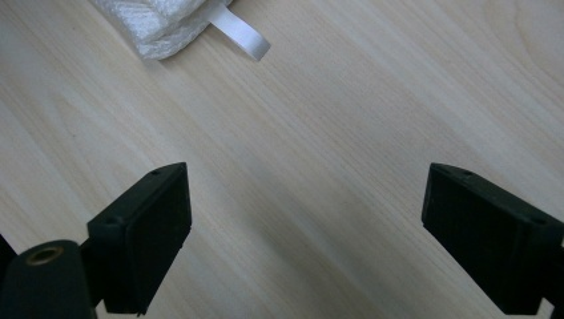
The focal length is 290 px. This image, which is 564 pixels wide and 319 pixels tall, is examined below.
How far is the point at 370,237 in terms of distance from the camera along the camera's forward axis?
131 mm

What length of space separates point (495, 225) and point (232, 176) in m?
0.102

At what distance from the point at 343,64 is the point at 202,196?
92mm

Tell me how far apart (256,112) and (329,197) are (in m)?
0.053

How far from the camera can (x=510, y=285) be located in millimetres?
66

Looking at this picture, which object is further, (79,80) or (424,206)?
(79,80)

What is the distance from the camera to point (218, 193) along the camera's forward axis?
5.43 inches

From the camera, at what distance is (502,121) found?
131mm

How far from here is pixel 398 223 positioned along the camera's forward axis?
13.1cm

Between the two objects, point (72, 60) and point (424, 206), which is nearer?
point (424, 206)

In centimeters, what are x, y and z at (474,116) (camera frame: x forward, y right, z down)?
(13.2, 8.9, -2.0)

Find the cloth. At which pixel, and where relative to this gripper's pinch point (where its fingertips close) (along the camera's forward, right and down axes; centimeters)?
[156,23], offset (1.9, -6.6, -6.9)

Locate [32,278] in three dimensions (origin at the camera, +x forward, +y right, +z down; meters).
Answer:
(0.052, -0.045, 0.022)

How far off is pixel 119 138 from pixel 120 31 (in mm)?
56

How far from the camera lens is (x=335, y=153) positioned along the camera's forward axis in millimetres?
135

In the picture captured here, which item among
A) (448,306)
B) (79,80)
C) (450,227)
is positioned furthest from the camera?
(79,80)

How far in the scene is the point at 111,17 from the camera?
0.149 meters

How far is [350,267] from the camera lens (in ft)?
0.429
